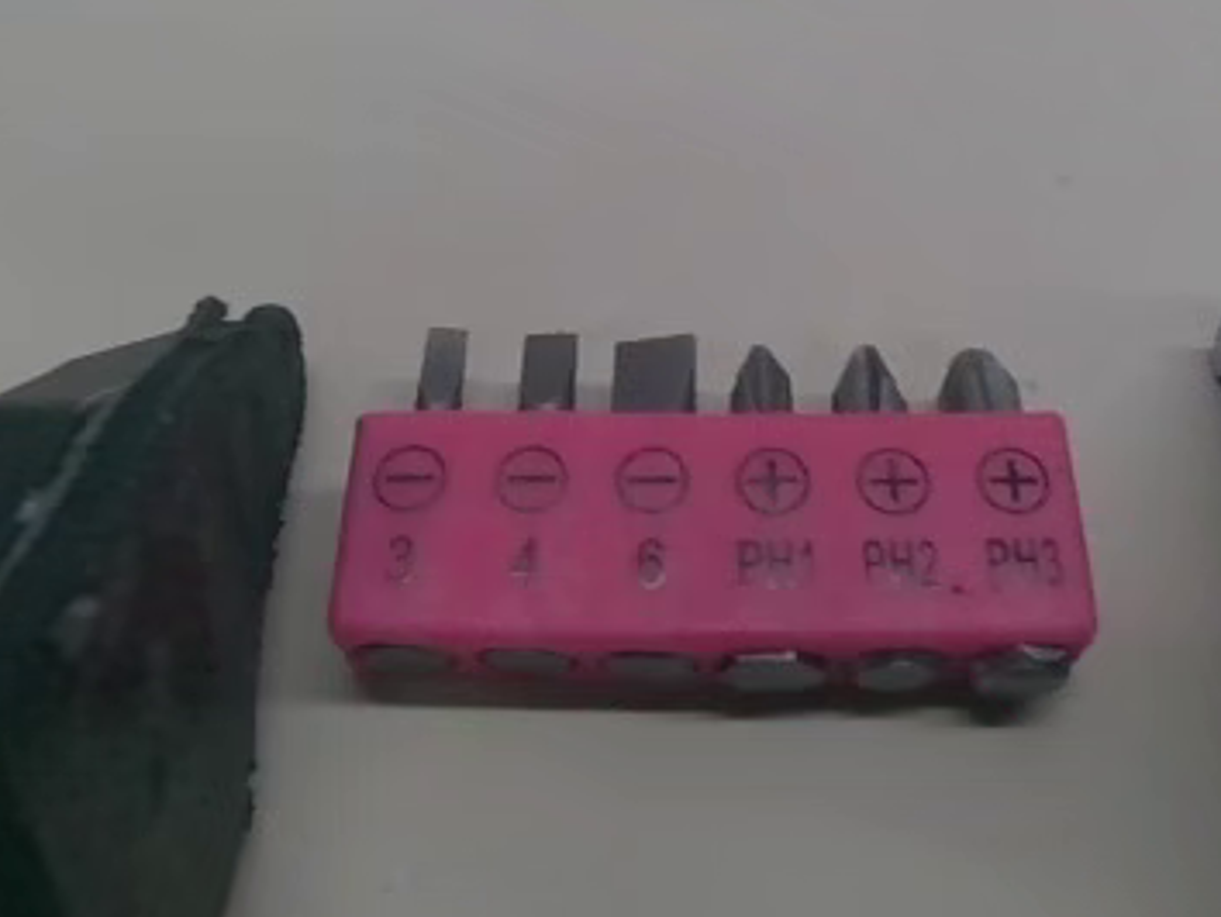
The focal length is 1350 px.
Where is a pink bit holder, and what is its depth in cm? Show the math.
Position in the image: (705, 556)
Edges: (346, 504), (1081, 532)
Apparent size = sqrt((1081 - 346)^2 + (532 - 504)^2) = 736 px
True size: about 4.8 cm
Depth = focal length * true size / apparent size = 1350 * 4.8 / 736 = 8.8 cm
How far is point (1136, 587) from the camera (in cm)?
9.5
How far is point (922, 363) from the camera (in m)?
0.11
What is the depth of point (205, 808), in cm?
7.4
